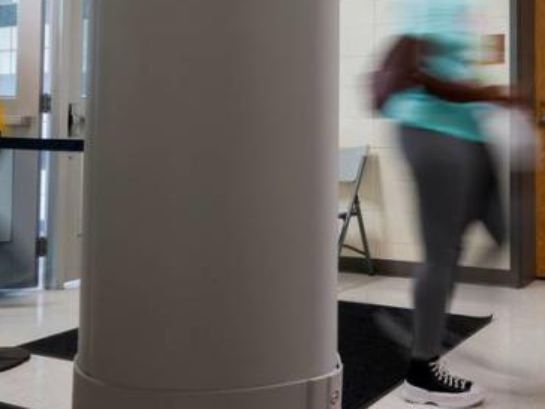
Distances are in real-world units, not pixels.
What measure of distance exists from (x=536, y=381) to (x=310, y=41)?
85.4 inches

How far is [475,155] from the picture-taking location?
2.13 metres

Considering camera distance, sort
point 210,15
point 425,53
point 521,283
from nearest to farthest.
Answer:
point 210,15 < point 425,53 < point 521,283

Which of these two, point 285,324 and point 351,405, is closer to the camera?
point 285,324

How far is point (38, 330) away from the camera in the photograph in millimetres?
3439

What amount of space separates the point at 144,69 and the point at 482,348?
2.53m

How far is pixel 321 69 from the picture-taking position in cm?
63

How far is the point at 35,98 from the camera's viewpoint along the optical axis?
430 centimetres

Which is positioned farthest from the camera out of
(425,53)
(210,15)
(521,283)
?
(521,283)

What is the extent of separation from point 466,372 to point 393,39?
122cm

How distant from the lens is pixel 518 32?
3.88 meters

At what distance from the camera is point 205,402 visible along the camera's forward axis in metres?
0.60

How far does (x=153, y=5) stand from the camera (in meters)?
0.60

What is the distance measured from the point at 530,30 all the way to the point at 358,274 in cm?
182

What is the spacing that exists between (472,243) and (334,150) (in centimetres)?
177

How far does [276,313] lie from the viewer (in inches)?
24.2

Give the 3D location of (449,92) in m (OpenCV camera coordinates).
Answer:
(0.53, -0.34, 2.09)

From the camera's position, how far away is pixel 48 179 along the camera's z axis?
4318 millimetres

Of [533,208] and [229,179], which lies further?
[533,208]

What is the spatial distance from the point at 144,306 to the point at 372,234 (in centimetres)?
400

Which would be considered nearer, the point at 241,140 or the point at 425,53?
the point at 241,140

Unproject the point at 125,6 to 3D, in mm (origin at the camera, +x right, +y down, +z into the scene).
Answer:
(-117, -163, 617)

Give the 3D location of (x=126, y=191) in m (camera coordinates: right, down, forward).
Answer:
(-0.12, -0.01, 0.63)
